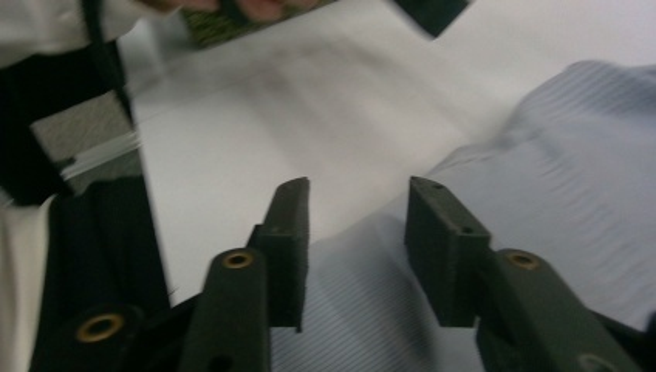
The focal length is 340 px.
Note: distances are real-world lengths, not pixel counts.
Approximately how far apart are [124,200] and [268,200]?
19.4cm

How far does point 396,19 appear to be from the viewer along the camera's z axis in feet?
0.989

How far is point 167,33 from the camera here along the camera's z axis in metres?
0.332

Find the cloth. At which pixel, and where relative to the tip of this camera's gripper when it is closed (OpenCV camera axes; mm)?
[573, 155], offset (127, -23, 72)

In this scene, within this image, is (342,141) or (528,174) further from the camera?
(342,141)

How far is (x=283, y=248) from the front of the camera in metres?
0.075

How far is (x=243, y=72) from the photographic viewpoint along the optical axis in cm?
28.4

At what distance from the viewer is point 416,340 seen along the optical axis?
146 mm

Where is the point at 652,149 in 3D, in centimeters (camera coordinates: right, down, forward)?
(18.0, -2.0, 18.6)

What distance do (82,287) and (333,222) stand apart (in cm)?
22.1

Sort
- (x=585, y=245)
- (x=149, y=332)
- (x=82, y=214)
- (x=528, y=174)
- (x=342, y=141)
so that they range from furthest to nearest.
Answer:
(x=82, y=214) → (x=342, y=141) → (x=528, y=174) → (x=585, y=245) → (x=149, y=332)

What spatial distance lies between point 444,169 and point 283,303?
14.2 cm

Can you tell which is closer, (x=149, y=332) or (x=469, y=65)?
(x=149, y=332)

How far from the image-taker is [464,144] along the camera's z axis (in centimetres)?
21.5

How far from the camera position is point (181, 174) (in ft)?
0.751

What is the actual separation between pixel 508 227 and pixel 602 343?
0.135 meters

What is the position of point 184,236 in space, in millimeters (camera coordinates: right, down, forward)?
(-85, 30, 201)

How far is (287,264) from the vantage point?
7.6cm
